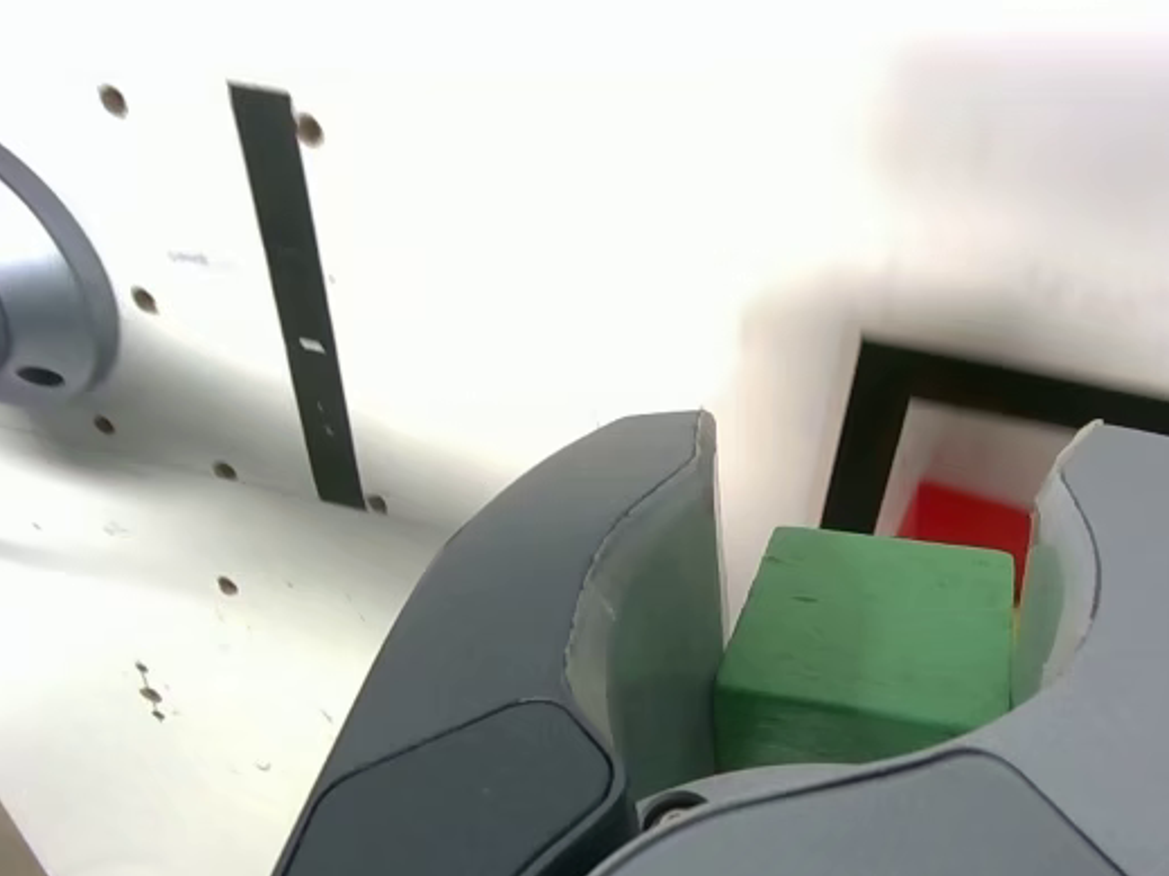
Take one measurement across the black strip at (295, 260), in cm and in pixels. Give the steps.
True span ≈ 14.7 cm
Opposite edges: (258, 89), (349, 505)
Apparent span = √((349 - 258)² + (505 - 89)²) = 426 px
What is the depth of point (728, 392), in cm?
27.2
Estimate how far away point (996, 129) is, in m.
0.213
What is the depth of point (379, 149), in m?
0.251
